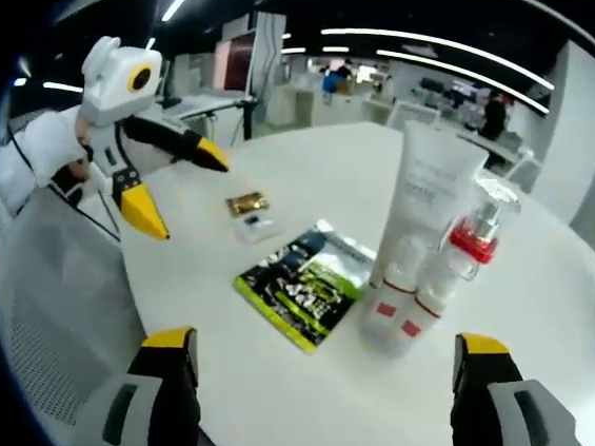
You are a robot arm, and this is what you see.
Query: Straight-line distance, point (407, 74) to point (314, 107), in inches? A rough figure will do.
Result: about 90in
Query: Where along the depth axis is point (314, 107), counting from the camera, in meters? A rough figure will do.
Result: about 2.67m
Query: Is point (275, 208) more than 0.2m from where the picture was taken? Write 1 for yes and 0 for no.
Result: 1
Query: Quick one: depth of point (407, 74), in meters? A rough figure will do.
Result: about 3.15m
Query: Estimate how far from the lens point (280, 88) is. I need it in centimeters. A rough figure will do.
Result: about 304cm
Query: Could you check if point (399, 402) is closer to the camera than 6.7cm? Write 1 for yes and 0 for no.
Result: 0
